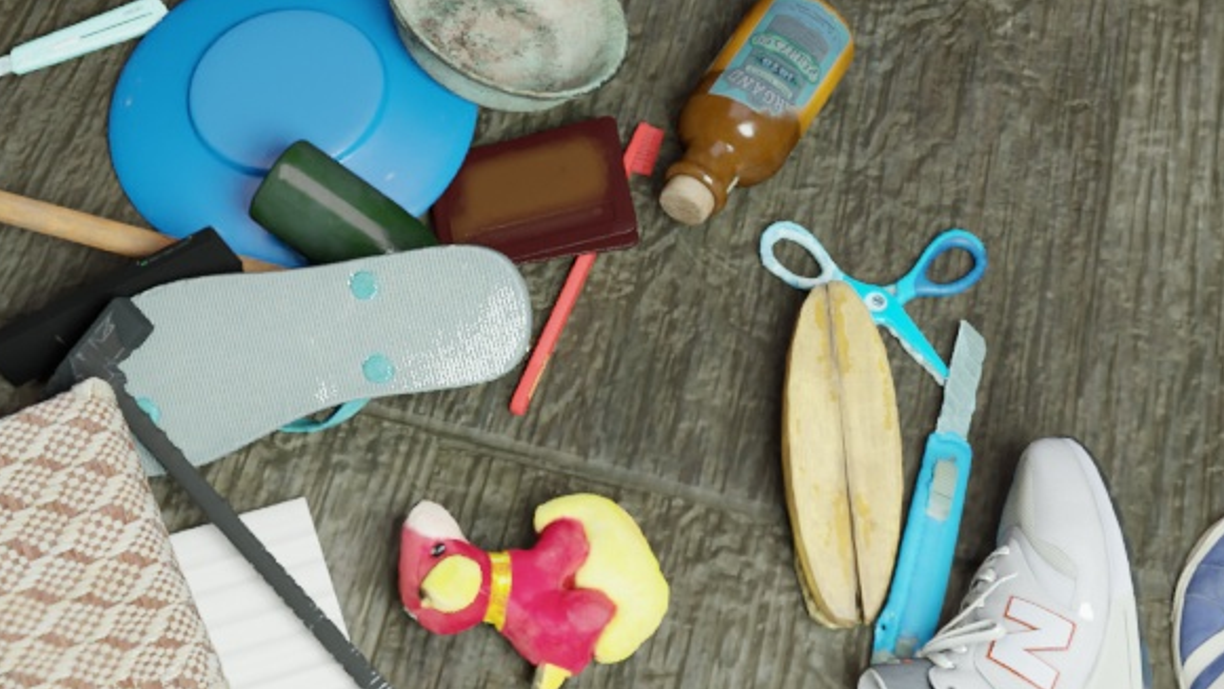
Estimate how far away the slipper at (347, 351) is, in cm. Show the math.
Edges: (128, 390), (522, 276)
Real span across the line of sight ~ 21.8 cm
Apparent span = sqrt((522 - 128)**2 + (390 - 276)**2) = 410 px
Focal length ~ 1930 px
Distance from the camera = focal length * real span / apparent span = 1930 * 21.8 / 410 = 102.6 cm
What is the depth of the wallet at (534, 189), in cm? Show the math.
Edges: (429, 214), (630, 180)
Real span across the line of sight ~ 11.8 cm
Apparent span = sqrt((630 - 429)**2 + (214 - 180)**2) = 204 px
Distance from the camera = focal length * real span / apparent span = 1930 * 11.8 / 204 = 111.6 cm
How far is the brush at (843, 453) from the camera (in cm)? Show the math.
Edges: (825, 284), (858, 625)
Real span across the line of sight ~ 17.9 cm
Apparent span = sqrt((858 - 825)**2 + (625 - 284)**2) = 343 px
Distance from the camera = focal length * real span / apparent span = 1930 * 17.9 / 343 = 100.7 cm
